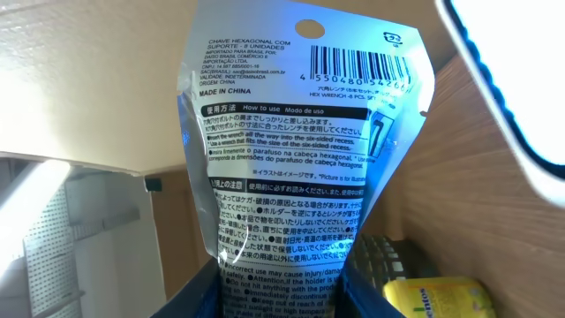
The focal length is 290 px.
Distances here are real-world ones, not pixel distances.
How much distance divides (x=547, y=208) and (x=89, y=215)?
99.03 inches

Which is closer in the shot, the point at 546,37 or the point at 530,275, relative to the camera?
the point at 546,37

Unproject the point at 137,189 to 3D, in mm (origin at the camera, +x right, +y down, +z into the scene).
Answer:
(-1279, 279, 2560)

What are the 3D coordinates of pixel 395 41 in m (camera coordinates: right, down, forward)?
(0.035, -0.036, 0.087)

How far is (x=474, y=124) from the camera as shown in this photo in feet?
0.859

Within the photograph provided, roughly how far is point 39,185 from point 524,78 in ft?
7.162

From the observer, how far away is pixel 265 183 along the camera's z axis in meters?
0.075

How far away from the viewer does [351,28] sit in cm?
8.7

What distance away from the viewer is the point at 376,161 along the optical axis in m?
0.081

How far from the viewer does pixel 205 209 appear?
0.268 feet

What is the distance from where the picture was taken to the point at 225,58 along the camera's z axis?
81 mm

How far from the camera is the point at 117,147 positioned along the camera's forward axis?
61.4 centimetres

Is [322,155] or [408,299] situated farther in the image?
[408,299]

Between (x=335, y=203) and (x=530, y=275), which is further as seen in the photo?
(x=530, y=275)

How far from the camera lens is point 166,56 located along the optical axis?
0.270 m

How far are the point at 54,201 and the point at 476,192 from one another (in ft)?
7.647

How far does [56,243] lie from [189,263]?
1.453 m
